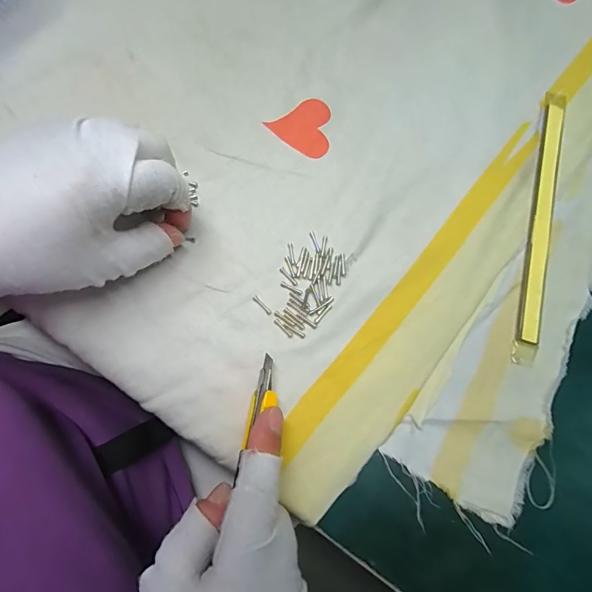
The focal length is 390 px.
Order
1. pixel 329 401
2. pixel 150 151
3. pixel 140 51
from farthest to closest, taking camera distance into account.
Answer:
pixel 140 51 → pixel 329 401 → pixel 150 151

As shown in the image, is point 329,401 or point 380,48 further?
point 380,48

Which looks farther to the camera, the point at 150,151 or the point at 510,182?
the point at 510,182

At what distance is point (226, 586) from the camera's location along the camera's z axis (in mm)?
157

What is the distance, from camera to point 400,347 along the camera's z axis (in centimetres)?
23.9

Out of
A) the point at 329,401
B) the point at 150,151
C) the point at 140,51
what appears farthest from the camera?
the point at 140,51

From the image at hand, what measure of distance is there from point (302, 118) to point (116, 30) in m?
0.156

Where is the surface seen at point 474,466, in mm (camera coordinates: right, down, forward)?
(103, 99, 225)

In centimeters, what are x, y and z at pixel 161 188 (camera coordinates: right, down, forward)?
(-6.8, -5.4, 19.8)

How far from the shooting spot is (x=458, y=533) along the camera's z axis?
217mm

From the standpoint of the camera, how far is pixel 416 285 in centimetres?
25.0

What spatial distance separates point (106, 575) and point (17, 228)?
6.56 inches

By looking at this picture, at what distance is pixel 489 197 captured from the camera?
0.266m

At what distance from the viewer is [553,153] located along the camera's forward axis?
281 millimetres

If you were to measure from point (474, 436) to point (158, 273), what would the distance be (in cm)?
21.6

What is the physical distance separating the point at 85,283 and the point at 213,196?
10.0 cm

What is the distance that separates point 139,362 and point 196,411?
0.147ft

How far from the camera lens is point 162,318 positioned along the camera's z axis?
0.238 m

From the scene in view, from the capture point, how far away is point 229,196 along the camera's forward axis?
26.2 centimetres

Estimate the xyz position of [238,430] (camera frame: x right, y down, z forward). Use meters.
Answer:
(-0.033, 0.077, 0.224)

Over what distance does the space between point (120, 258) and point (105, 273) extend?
0.011m

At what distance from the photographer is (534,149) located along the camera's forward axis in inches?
10.96
